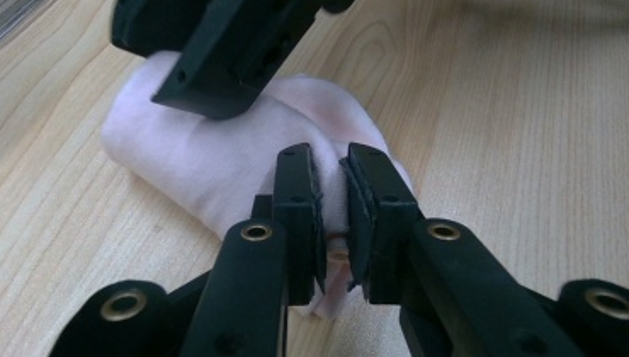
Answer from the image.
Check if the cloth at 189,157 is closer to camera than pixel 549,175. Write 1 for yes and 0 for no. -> 1
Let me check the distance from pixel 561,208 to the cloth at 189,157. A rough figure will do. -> 12cm.
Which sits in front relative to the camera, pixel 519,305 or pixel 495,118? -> Pixel 519,305.
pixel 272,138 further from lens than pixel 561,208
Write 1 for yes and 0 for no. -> 0
